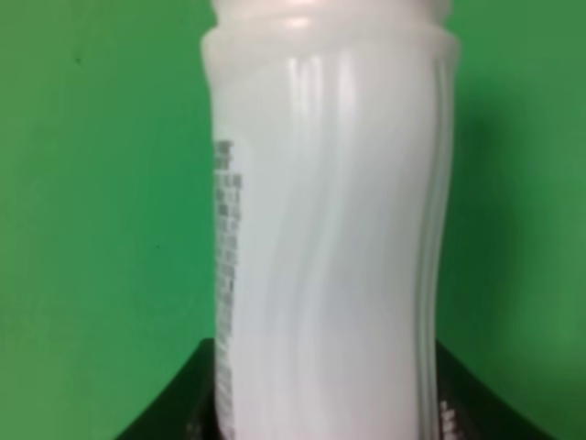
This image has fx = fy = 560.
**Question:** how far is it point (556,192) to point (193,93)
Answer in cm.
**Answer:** 12.8 cm

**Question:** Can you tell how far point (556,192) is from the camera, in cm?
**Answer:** 19.2 cm

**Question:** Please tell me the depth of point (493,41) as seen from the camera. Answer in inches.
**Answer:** 7.4 in

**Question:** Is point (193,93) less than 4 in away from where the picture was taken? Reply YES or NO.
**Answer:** NO

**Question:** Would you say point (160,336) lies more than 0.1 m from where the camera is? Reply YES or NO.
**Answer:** YES

